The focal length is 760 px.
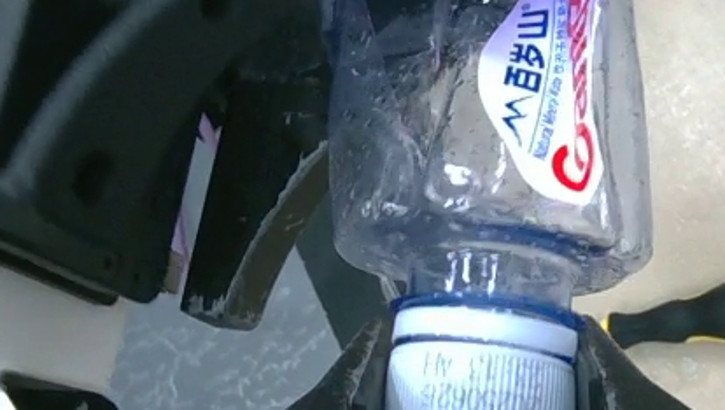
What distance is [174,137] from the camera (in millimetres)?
140

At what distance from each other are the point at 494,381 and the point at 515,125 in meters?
0.044

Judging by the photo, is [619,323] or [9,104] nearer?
[9,104]

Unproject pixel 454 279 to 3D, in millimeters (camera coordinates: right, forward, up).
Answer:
(16, 130, -13)

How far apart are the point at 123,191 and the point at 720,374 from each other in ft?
1.123

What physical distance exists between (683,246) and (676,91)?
0.101 metres

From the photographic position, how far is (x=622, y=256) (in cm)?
13.3

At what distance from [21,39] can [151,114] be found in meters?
0.022

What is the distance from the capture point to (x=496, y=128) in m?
0.130

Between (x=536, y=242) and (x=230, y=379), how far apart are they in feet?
1.472

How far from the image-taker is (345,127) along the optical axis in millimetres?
140

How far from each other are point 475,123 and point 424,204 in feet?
0.054

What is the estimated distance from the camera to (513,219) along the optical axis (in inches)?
5.00

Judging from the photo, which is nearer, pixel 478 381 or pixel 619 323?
pixel 478 381

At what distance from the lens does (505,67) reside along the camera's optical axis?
13.2cm

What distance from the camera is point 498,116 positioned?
0.429 feet

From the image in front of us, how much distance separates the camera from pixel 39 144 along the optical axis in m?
0.120

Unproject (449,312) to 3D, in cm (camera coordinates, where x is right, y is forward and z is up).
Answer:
(1.4, 12.3, -1.8)

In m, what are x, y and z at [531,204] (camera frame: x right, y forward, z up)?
(0.029, 0.127, 0.000)

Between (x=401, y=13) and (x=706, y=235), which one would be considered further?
(x=706, y=235)

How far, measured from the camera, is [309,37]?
6.08 inches
